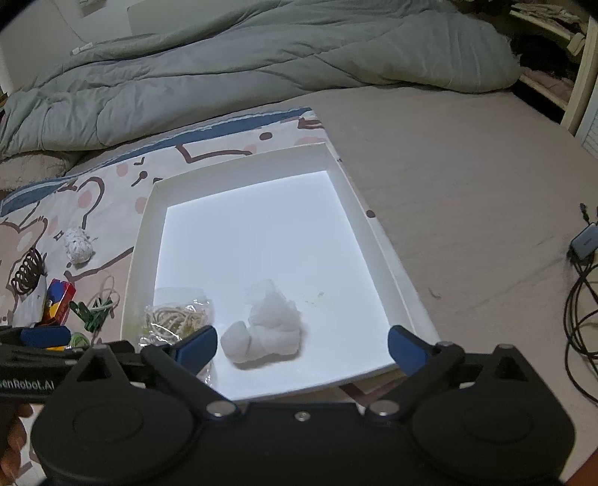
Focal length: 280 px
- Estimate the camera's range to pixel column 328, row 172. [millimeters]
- 408 mm
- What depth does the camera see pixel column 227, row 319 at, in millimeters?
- 285 mm
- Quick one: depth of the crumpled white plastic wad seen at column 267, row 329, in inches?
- 9.6 in
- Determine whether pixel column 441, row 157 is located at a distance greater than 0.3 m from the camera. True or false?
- True
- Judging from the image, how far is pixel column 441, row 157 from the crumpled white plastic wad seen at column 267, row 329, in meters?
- 0.448 m
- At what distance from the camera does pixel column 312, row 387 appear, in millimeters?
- 206 mm
